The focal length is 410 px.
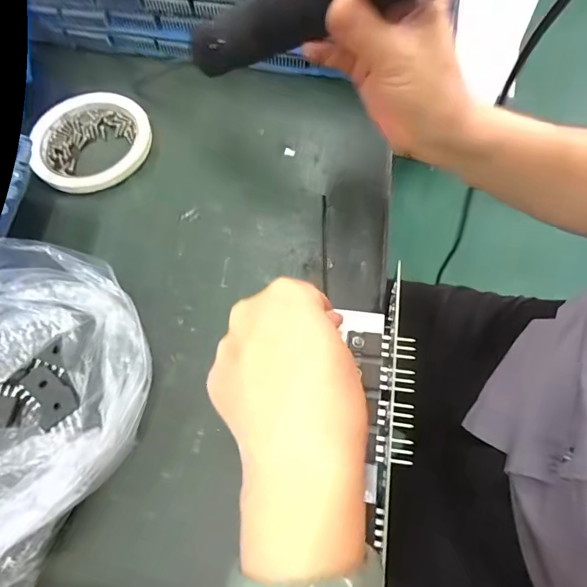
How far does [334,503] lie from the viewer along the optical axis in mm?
147

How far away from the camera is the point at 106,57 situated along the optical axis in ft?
1.273

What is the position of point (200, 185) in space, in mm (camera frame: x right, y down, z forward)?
(-74, -86, 326)

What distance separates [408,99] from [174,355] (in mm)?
212

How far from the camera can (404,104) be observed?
0.238m

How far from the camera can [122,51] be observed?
15.08 inches

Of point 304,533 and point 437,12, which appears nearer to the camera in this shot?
point 304,533

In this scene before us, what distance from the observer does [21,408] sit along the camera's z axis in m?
0.262

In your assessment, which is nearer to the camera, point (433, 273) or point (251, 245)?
point (251, 245)

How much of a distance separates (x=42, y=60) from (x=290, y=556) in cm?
47.1

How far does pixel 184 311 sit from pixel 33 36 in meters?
0.319

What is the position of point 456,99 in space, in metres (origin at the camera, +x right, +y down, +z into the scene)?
(0.094, -0.113, 0.238)

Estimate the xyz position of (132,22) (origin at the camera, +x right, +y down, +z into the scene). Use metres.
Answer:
(-0.142, -0.239, 0.362)

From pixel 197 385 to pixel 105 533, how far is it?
0.094 meters

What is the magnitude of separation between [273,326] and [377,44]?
158 mm

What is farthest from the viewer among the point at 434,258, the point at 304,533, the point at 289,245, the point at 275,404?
the point at 434,258

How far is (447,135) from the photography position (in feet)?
0.820

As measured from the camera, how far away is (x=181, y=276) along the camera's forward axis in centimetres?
29.3

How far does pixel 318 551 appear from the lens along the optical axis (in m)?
0.138

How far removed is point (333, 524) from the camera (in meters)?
0.144

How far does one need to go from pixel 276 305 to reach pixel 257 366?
2.9cm

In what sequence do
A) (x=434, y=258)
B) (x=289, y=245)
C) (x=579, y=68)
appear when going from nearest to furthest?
(x=289, y=245) → (x=434, y=258) → (x=579, y=68)

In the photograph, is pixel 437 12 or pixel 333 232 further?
pixel 333 232
